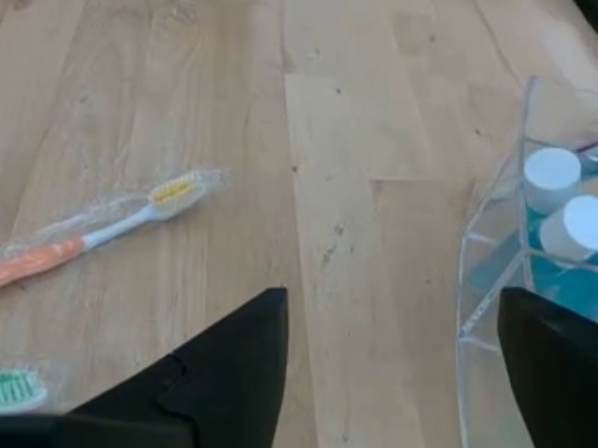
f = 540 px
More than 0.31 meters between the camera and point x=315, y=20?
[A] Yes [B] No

A

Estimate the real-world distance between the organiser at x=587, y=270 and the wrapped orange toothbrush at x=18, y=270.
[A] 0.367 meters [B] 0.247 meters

B

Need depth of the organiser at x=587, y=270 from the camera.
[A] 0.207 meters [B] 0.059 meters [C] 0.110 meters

A

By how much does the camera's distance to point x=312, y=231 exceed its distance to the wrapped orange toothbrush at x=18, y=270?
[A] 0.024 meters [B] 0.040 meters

B

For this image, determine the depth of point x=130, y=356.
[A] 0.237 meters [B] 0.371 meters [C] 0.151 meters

A

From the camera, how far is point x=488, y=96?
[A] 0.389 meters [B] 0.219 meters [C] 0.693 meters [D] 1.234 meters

A

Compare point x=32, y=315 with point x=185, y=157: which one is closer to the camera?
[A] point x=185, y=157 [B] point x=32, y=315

B

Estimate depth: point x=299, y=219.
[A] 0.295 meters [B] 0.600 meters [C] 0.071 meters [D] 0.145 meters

A

